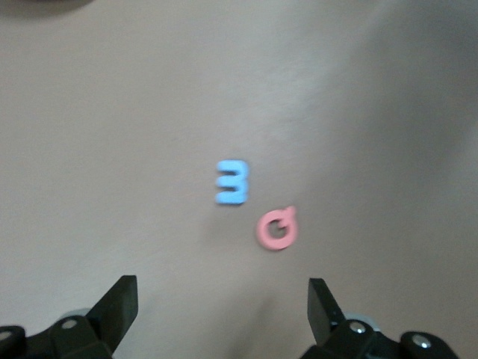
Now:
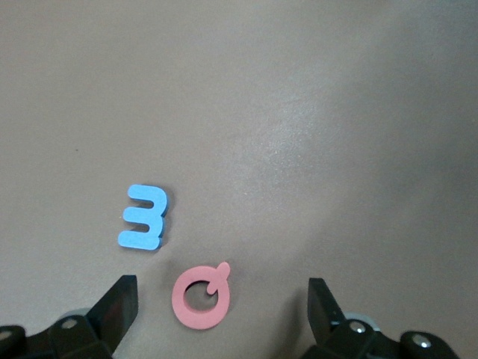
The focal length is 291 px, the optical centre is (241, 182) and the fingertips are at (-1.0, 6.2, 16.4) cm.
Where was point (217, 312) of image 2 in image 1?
[289, 237]
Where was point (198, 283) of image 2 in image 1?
[274, 221]
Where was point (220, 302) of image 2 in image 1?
[291, 231]
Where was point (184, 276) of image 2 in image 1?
[264, 217]
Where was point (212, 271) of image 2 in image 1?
[283, 213]
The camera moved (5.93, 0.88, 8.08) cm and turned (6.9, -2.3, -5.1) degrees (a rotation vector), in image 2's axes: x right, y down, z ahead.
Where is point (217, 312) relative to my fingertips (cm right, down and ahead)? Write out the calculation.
Match in image 1: (289, 237)
Lens distortion: small
Without the rotation = (289, 237) rotated by (-6.9, 2.3, 5.1) degrees = (296, 280)
Parallax in x = 296 − 217 = 79 px
Pixels from centre = 296 − 241 = 55 px
Depth = (focal length × move right − pixels from centre × move ahead) / parallax = (291 × 5.93 − 55 × 8.08) / 79 = (1725.63 − 444.4) / 79 = 1281.23 / 79 = 16.2 cm
Right of the camera = (x − centre x) × depth / focal length = (217 − 241) × 16.2 / 291 = -1.3 cm
Down from the camera = (y − centre y) × depth / focal length = (312 − 182) × 16.2 / 291 = 7.2 cm
Offset = (right, down, depth) − fingertips = (-1.3, 7.2, 16.2) − (-1.0, 6.2, 16.4) = (-0.3, 1.0, -0.2) cm
Would closing now pinch that exact spot? maybe
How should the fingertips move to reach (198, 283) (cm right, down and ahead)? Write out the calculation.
Match in image 1: (274, 221)
Lens distortion: small
Without the rotation = (274, 221) rotated by (-6.9, 2.3, 5.1) degrees = (282, 261)
Parallax in x = 282 − 198 = 84 px
Pixels from centre = 282 − 241 = 41 px
Depth = (focal length × move right − pixels from centre × move ahead) / parallax = (291 × 5.93 − 41 × 8.08) / 84 = (1725.63 − 331.28) / 84 = 1394.35 / 84 = 16.6 cm
Right of the camera = (x − centre x) × depth / focal length = (198 − 241) × 16.6 / 291 = -2.5 cm
Down from the camera = (y − centre y) × depth / focal length = (283 − 182) × 16.6 / 291 = 5.8 cm
Offset = (right, down, depth) − fingertips = (-2.5, 5.8, 16.6) − (-1.0, 6.2, 16.4) = (-1.5, -0.4, 0.2) cm
Would closing now pinch that exact spot? yes
